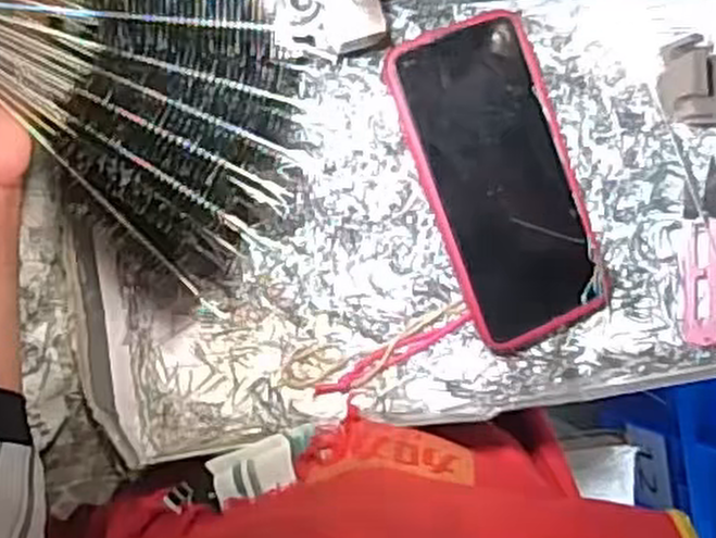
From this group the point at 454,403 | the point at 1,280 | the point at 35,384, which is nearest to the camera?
the point at 1,280

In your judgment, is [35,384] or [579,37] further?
[579,37]

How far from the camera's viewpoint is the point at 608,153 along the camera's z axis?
18.12 inches

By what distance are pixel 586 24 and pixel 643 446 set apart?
75.4 cm

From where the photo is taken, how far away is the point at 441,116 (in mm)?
422

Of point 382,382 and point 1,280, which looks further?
point 382,382

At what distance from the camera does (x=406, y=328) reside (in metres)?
0.445

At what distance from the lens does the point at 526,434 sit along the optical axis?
521 mm

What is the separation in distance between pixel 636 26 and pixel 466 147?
0.134 metres

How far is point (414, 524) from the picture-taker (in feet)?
1.081

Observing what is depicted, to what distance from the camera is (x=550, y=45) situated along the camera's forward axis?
460 mm

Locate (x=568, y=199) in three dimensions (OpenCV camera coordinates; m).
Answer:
(0.109, -0.036, 0.445)

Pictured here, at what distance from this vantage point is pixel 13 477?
1.092 feet

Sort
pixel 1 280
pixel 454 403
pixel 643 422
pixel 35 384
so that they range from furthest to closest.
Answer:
1. pixel 643 422
2. pixel 454 403
3. pixel 35 384
4. pixel 1 280

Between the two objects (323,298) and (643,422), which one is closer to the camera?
(323,298)

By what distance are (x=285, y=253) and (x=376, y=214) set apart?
0.050 m

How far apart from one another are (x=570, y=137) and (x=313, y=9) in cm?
16.1

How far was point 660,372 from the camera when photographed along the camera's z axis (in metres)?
0.471

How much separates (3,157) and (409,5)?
0.680ft

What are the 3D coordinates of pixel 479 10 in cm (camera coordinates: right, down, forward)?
(6.2, -13.2, 43.9)

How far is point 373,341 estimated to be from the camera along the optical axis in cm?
44.4

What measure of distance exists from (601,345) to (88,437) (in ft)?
0.888

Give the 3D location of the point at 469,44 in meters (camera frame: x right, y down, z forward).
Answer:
(0.055, -0.111, 0.424)
